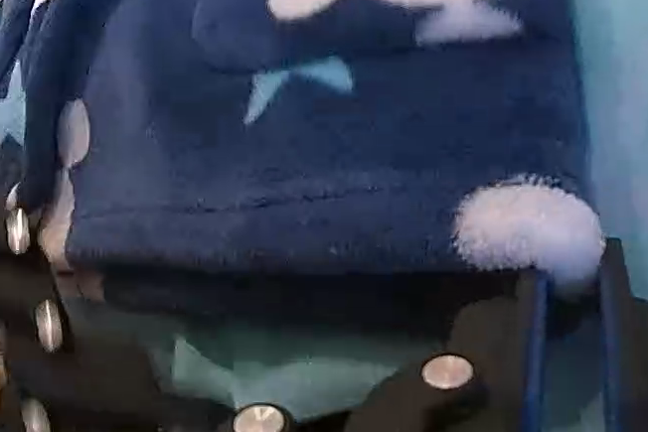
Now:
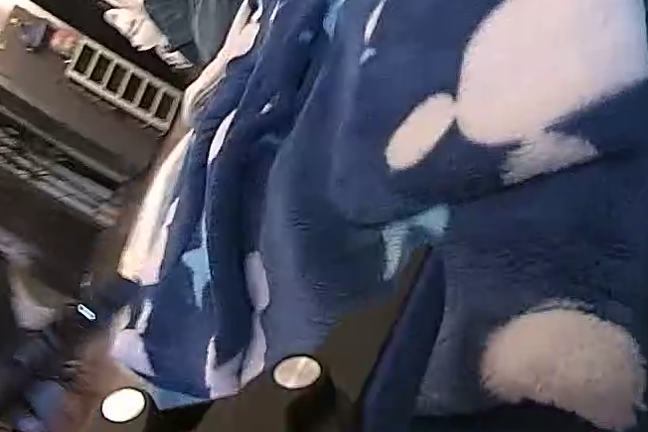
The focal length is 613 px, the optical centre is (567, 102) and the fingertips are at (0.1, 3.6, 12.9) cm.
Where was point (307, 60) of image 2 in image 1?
out of view
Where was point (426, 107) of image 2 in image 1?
out of view
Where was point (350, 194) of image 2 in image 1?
[221, 38]
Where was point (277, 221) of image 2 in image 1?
[119, 65]
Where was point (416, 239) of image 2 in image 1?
[299, 87]
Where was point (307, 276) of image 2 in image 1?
[152, 122]
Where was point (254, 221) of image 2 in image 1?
[83, 68]
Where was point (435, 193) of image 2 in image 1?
[330, 45]
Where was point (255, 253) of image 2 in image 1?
[78, 102]
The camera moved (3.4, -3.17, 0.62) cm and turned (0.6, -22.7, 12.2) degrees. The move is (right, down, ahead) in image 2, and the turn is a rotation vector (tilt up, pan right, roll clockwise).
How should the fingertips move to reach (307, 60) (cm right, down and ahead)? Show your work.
In image 1: out of view, so can't triangulate
Estimated depth ≈ 29.9 cm
Right of the camera ≈ -13.6 cm
Down from the camera ≈ -2.2 cm
Offset = (right, down, depth) − fingertips = (-13.6, -2.2, 29.9) − (0.1, 3.6, 12.9) = (-13.7, -5.8, 17.0) cm
Between the fingers? no
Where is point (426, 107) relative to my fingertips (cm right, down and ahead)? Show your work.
In image 1: out of view, so can't triangulate
Estimated depth ≈ 18.7 cm
Right of the camera = (x − centre x) × depth ÷ focal length = (426 − 567) × 18.7 ÷ 613 = -4.3 cm
Down from the camera = (y − centre y) × depth ÷ focal length = (107 − 102) × 18.7 ÷ 613 = 0.2 cm
Offset = (right, down, depth) − fingertips = (-4.3, 0.2, 18.7) − (0.1, 3.6, 12.9) = (-4.4, -3.4, 5.8) cm
Between the fingers? no
